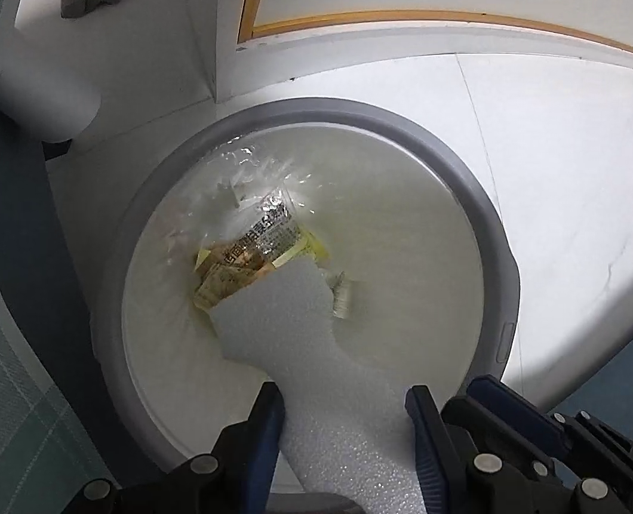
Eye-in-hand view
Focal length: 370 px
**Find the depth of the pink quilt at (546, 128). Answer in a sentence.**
The camera can't see the pink quilt from here.

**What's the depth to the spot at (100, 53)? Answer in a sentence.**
The spot at (100, 53) sits about 285 millimeters away.

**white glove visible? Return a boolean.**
False

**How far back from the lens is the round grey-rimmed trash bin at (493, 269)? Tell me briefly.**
Depth: 168 millimeters.

